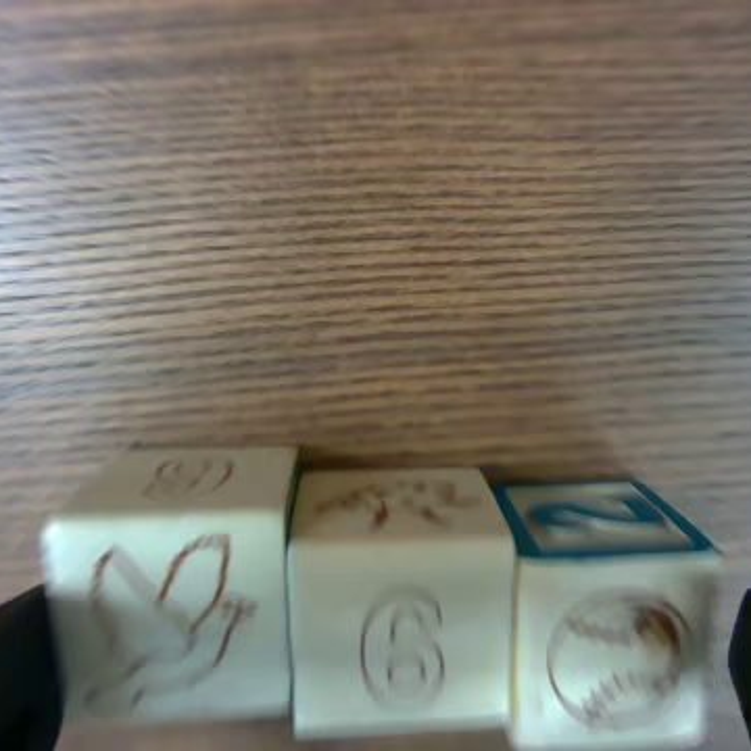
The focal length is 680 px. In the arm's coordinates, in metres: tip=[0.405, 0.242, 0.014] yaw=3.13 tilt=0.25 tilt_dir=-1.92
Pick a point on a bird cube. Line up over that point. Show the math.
Bird cube: at (401, 551)
Spot straight below the gripper: (405, 621)
Offset right in the picture ~ 0.000 m
Offset up in the picture ~ 0.013 m
Picture right, in the arm's axes = (cos(yaw), sin(yaw)) = (cos(3.13), sin(3.13)) = (-1.000, 0.012)
Picture up, in the arm's axes = (-sin(yaw), cos(yaw)) = (-0.012, -1.000)
Move = offset right * picture right + offset up * picture up = 0.000 * (-1.000, 0.012) + 0.013 * (-0.012, -1.000) = (0.000, -0.013) m
New position = tip + move = (0.405, 0.242) + (0.000, -0.013) = (0.405, 0.229) m
Length of the move = sqrt(0.000**2 + (-0.013)**2) = 0.013 m
Already lined up (within 0.02 m)? 0.013 < 0.02, so yes
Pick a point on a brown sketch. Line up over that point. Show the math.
Brown sketch: at (170, 628)
Spot straight below the gripper: (405, 621)
Offset right in the picture ~ -0.031 m
Offset up in the picture ~ 0.002 m
Picture right, in the arm's axes = (cos(yaw), sin(yaw)) = (cos(3.13), sin(3.13)) = (-1.000, 0.012)
Picture up, in the arm's axes = (-sin(yaw), cos(yaw)) = (-0.012, -1.000)
Move = offset right * picture right + offset up * picture up = -0.031 * (-1.000, 0.012) + 0.002 * (-0.012, -1.000) = (0.031, -0.002) m
New position = tip + move = (0.405, 0.242) + (0.031, -0.002) = (0.436, 0.240) m
Length of the move = sqrt(0.031**2 + (-0.002)**2) = 0.031 m
Already lined up (within 0.02 m)? 0.031 >= 0.02, so no
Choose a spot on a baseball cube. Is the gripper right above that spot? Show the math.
Baseball cube: at (618, 564)
Spot straight below the gripper: (405, 621)
Offset right in the picture ~ 0.029 m
Offset up in the picture ~ 0.010 m
Picture right, in the arm's axes = (cos(yaw), sin(yaw)) = (cos(3.13), sin(3.13)) = (-1.000, 0.012)
Picture up, in the arm's axes = (-sin(yaw), cos(yaw)) = (-0.012, -1.000)
Move = offset right * picture right + offset up * picture up = 0.029 * (-1.000, 0.012) + 0.010 * (-0.012, -1.000) = (-0.029, -0.010) m
New position = tip + move = (0.405, 0.242) + (-0.029, -0.010) = (0.376, 0.232) m
Length of the move = sqrt((-0.029)**2 + (-0.010)**2) = 0.031 m
Lined up (within 0.02 m)? 0.031 >= 0.02, so no
